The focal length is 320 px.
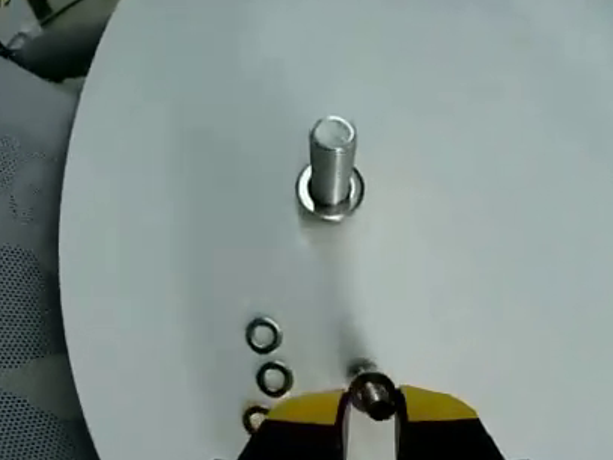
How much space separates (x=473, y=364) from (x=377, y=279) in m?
0.07

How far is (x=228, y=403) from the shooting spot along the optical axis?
0.15 m

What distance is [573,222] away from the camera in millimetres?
174

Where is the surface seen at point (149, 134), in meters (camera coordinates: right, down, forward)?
(-0.119, -0.071, 0.211)

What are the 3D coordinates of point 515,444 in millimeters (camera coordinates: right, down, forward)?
(121, 130, 129)

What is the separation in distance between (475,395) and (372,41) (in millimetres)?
274

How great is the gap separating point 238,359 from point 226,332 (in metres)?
0.02

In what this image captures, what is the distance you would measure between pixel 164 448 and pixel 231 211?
0.487 feet

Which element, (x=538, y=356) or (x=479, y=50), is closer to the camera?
(x=538, y=356)

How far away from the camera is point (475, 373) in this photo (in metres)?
0.15

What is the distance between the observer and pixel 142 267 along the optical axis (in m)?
0.18

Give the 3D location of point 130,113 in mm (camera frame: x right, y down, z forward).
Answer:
(-147, -95, 221)

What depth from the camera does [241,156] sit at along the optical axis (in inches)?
7.82

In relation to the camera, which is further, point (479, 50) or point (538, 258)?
point (479, 50)

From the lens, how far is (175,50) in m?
0.24

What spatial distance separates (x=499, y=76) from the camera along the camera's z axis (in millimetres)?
221

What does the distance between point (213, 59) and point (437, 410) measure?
0.917 feet

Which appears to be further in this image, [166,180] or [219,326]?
[166,180]

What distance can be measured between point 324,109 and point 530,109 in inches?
6.95

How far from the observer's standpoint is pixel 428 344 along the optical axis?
155 millimetres

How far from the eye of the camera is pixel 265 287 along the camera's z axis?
0.559ft
